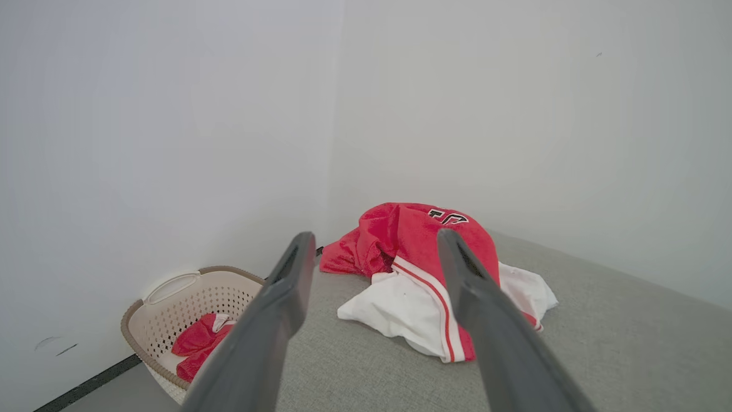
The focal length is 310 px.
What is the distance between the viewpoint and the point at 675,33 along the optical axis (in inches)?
17.79

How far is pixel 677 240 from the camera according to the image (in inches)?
21.37

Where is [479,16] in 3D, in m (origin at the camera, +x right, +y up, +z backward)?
(0.228, 0.381, -0.588)

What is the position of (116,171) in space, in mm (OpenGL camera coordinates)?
(-412, 57, -510)

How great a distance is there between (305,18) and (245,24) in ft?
0.514

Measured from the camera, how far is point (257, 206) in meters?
0.776

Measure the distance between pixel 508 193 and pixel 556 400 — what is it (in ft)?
2.268

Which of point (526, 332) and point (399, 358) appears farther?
point (399, 358)

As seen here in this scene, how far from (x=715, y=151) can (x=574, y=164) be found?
219 mm

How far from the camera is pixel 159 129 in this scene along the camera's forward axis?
1.773ft

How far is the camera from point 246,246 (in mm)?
794

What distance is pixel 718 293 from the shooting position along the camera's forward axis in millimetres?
532

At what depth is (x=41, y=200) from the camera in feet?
1.454

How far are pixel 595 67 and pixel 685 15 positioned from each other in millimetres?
146

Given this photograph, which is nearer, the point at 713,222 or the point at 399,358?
the point at 399,358

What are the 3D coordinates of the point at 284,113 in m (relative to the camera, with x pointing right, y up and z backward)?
(-0.195, 0.222, -0.739)

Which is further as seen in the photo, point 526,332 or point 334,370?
point 334,370

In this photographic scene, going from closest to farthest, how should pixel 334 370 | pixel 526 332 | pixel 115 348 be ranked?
pixel 526 332 → pixel 334 370 → pixel 115 348

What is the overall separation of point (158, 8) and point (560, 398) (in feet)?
2.138

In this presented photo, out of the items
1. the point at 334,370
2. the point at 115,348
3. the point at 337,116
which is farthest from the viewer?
the point at 337,116

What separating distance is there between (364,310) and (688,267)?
665mm

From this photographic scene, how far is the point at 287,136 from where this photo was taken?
773 millimetres

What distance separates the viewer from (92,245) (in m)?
0.523
